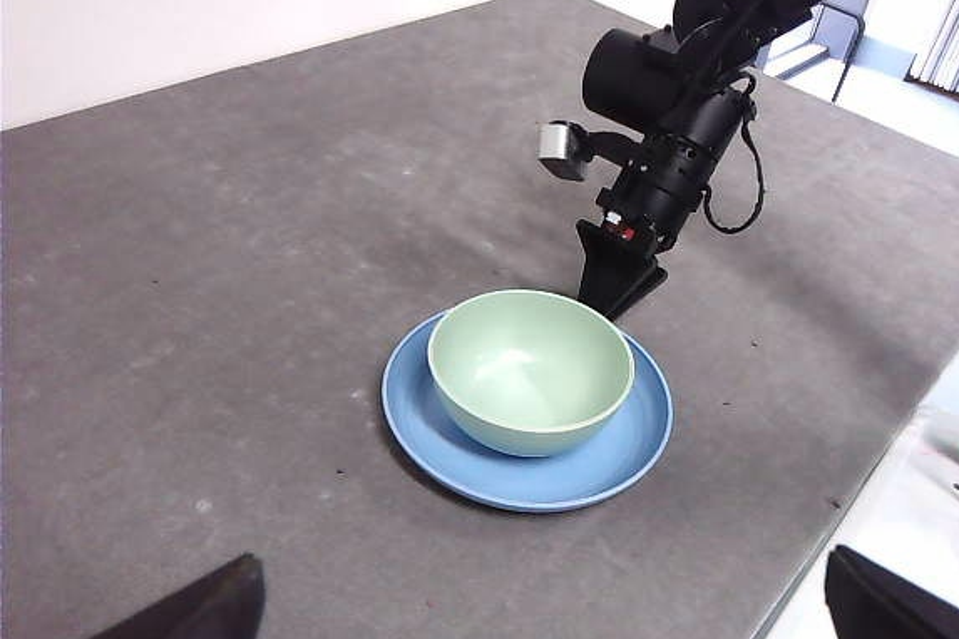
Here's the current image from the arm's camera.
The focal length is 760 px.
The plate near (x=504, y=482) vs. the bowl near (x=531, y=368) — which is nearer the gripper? The plate
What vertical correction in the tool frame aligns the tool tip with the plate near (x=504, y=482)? Down by 0.157 m
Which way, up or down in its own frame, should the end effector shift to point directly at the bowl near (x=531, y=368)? Down
